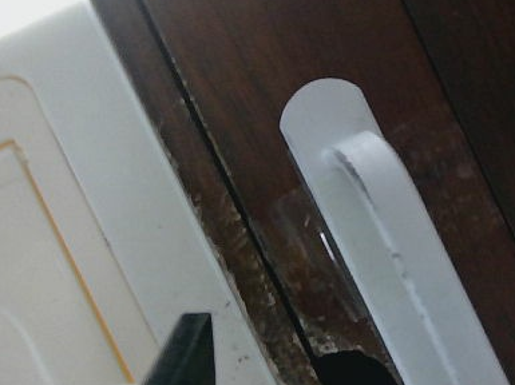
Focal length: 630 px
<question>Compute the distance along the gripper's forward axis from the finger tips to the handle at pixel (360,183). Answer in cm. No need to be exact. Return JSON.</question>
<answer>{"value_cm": 2}</answer>
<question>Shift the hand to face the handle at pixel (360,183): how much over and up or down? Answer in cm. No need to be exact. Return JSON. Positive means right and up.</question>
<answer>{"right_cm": -1, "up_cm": 3}</answer>
